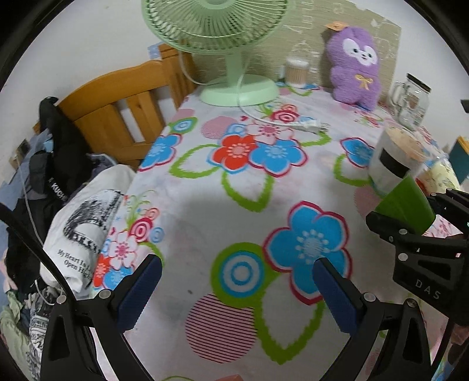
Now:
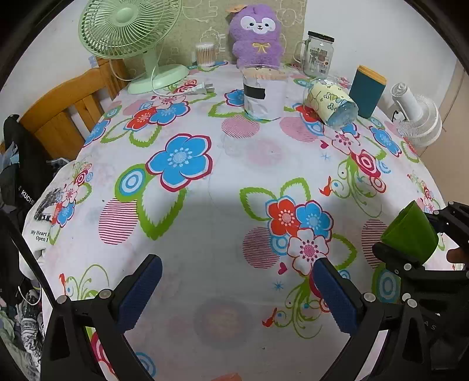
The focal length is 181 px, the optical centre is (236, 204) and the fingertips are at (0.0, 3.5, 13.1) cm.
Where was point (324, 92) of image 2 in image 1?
[443, 176]
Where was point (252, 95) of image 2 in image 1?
[393, 169]
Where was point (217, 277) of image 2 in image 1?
out of view
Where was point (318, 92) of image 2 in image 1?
[438, 174]
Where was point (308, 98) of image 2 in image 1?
[425, 175]
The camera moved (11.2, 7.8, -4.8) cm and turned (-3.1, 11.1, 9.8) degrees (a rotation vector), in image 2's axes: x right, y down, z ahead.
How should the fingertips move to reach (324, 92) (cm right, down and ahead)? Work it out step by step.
Same point in image 1: (443, 176)
Lens distortion: significant, but it mostly cancels in the depth
Without the rotation = (443, 176) rotated by (3.1, -11.1, -9.8) degrees = (371, 145)
Disparity in y = 145 - 92 = 53 px
Pixels from centre = 145 - 204 = -59 px
Depth = (focal length * move down - pixels from centre * move ahead) / disparity = (181 * 7.8 - (-59) * (-4.8)) / 53 = (1411.8 - 283.2) / 53 = 1128.6 / 53 = 21.3 cm
Right of the camera: about 13.4 cm
Down from the camera: about -17.3 cm
Offset = (right, down, depth) - fingertips = (13.4, -17.3, 21.3) - (0.0, 3.5, 13.1) = (13.4, -20.8, 8.2) cm
Is that point where the fingertips would close? no
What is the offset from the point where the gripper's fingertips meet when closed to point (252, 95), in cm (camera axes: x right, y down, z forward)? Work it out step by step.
Same point in image 1: (393, 169)
Lens distortion: too large to triangulate
Depth: about 21.8 cm
Right of the camera: about 2.3 cm
Down from the camera: about -15.3 cm
Offset = (right, down, depth) - fingertips = (2.3, -15.3, 21.8) - (0.0, 3.5, 13.1) = (2.3, -18.8, 8.7) cm
Is that point where the fingertips would close? no
